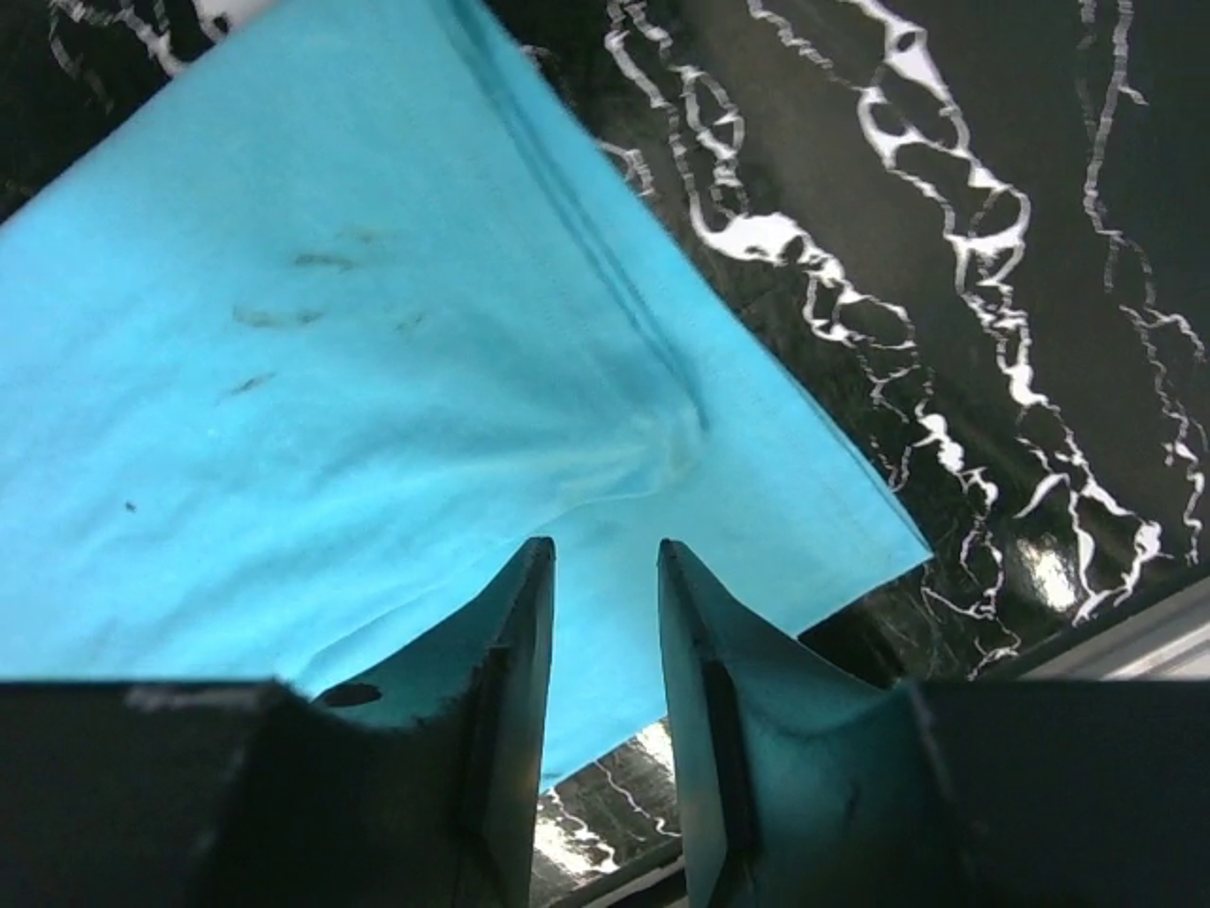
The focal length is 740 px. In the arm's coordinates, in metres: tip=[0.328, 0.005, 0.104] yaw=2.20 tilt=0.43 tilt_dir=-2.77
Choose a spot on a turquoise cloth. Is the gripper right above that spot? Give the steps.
Turquoise cloth: pixel (350, 330)
Going straight down, the gripper lands at: (570, 389)
Error right in the image ~ -0.065 m
Error up in the image ~ 0.023 m
Image right, in the arm's axes = (cos(yaw), sin(yaw)) = (cos(2.20), sin(2.20)) = (-0.589, 0.808)
Image up, in the arm's axes = (-sin(yaw), cos(yaw)) = (-0.808, -0.589)
Move = error right * image right + error up * image up = -0.065 * (-0.589, 0.808) + 0.023 * (-0.808, -0.589) = (0.020, -0.066) m
Target = tip + move = (0.328, 0.005) + (0.020, -0.066) = (0.348, -0.061) m
Distance to move = sqrt(0.020**2 + (-0.066)**2) = 0.069 m
Lined up (within 0.02 m)? 0.069 >= 0.02, so no
